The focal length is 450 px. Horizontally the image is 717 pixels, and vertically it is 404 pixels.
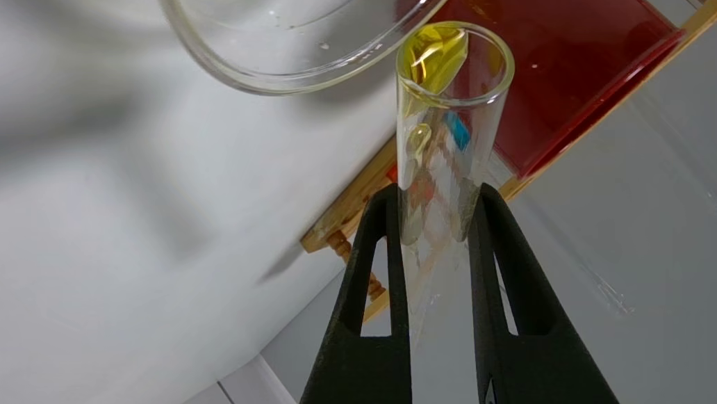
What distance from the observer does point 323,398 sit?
0.08 meters

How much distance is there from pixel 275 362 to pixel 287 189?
53.0cm

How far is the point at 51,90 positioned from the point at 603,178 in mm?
469

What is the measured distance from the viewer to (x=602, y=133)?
17.70 inches

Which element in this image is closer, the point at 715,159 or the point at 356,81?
the point at 356,81

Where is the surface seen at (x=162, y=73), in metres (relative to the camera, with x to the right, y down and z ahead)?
(-0.058, -0.038, 0.140)

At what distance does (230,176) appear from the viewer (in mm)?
218

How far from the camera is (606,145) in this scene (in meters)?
0.45

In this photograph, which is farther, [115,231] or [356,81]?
[356,81]

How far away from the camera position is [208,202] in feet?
0.74

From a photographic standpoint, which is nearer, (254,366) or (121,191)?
(121,191)

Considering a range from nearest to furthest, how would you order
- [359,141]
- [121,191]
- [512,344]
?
[512,344]
[121,191]
[359,141]

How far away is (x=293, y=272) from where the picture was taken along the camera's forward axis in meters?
0.46

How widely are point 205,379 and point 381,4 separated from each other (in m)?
0.57

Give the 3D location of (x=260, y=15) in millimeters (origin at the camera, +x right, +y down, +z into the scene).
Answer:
(-30, -59, 147)

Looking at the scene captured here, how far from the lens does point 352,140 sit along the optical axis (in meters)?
0.28

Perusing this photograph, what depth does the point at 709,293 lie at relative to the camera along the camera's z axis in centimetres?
41.5

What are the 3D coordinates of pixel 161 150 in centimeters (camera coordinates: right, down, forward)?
(-7.0, -1.8, 17.0)

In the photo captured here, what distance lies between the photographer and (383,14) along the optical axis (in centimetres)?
19.2

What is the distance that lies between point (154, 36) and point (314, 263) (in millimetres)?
378

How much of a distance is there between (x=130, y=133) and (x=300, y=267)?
1.046ft

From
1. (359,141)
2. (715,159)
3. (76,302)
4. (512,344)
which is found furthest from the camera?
(715,159)

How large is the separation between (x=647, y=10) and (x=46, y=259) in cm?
23.2
